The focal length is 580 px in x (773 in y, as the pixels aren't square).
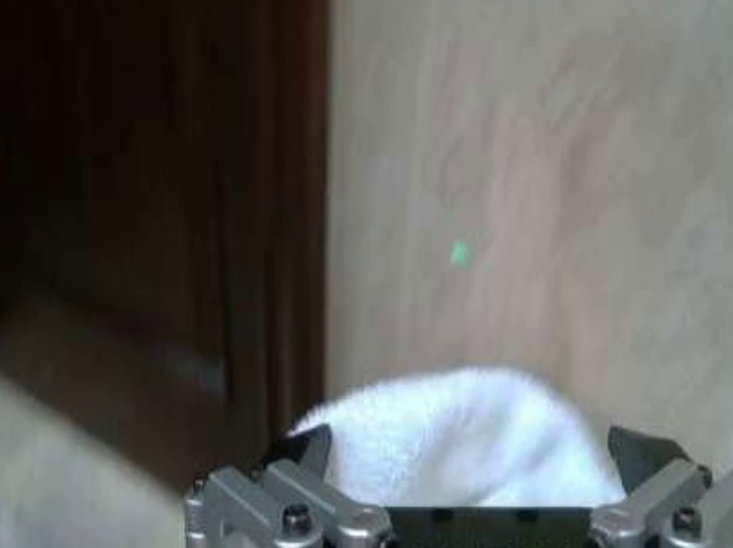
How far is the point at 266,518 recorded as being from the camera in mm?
139

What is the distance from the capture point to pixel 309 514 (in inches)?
5.43

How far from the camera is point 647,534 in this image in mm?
130

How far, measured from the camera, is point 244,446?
684 millimetres

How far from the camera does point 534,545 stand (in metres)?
0.132

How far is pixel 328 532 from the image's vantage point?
5.42 inches
